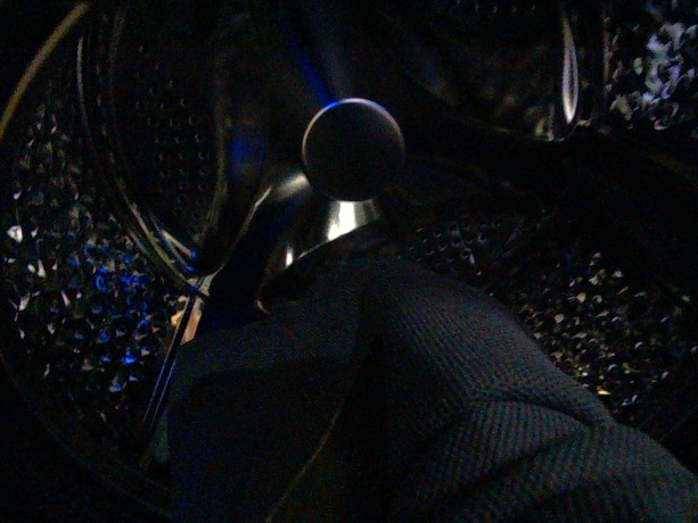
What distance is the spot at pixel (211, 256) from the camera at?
The camera is 52.7 cm from the spot at pixel (211, 256).
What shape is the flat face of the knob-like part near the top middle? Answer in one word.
Round
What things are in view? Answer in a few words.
Metal drum, round central part, dark textured fabric
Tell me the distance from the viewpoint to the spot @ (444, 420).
It's roughly 6.7 cm from the lens.
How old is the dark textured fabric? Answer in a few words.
Can't tell from the photo
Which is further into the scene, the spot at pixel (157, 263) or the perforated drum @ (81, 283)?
The spot at pixel (157, 263) is the farther one.
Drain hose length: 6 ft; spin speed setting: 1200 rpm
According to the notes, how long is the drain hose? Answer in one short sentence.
The drain hose is 6 ft long.
